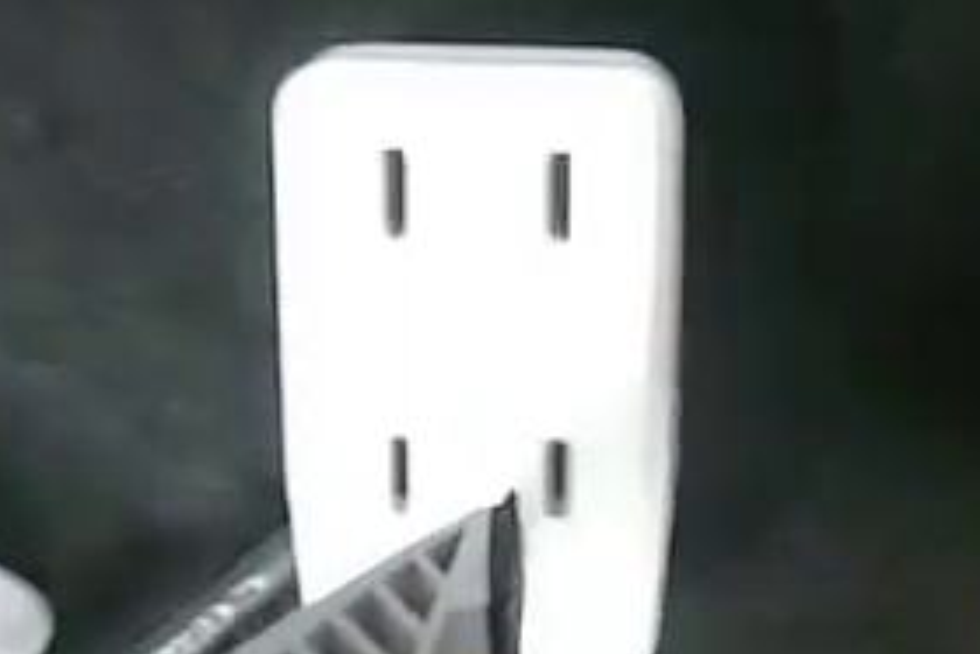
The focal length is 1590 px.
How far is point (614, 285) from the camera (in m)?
0.13
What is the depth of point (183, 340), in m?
0.15
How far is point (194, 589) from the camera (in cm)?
15.5
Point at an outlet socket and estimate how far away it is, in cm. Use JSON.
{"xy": [477, 333], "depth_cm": 13.0}
